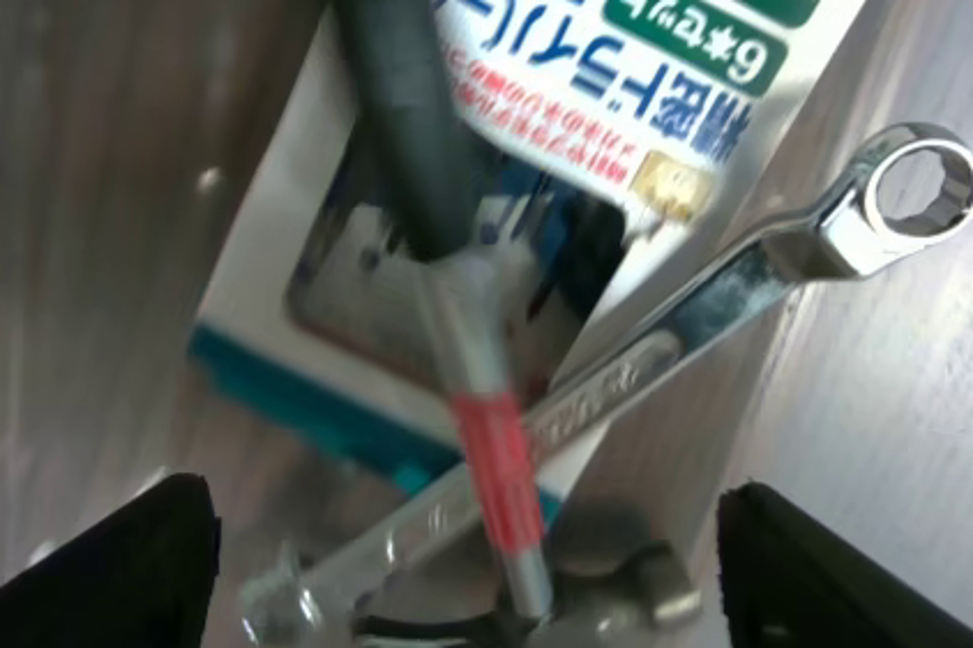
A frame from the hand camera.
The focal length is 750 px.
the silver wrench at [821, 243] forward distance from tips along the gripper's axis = 3.2cm
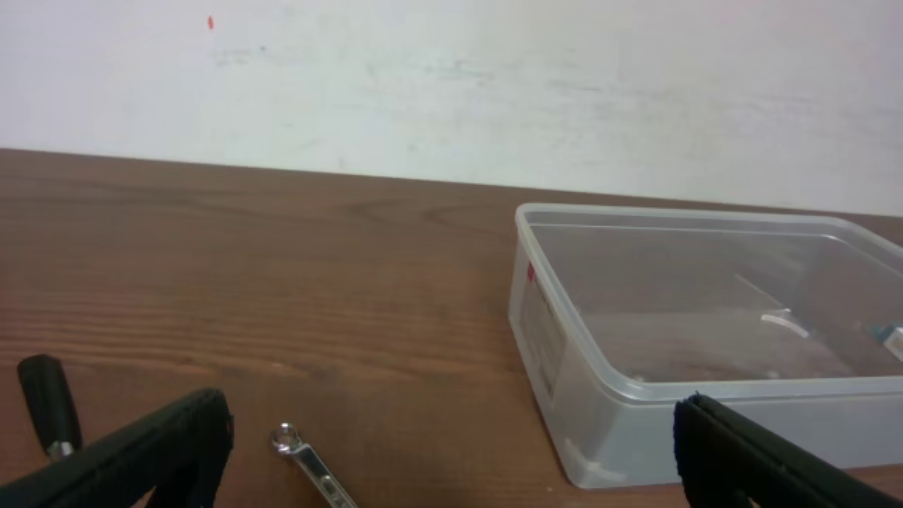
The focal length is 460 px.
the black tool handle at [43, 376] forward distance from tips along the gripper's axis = 14.4cm
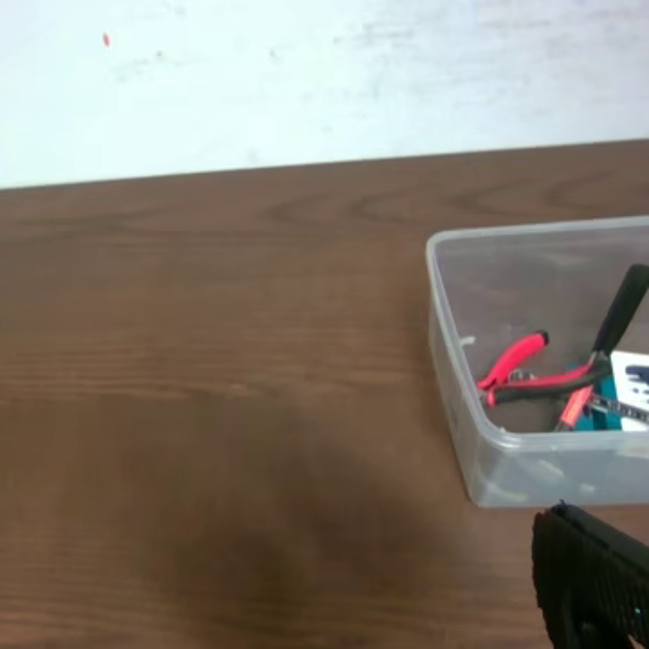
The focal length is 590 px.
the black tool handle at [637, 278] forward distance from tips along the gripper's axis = 32.4cm
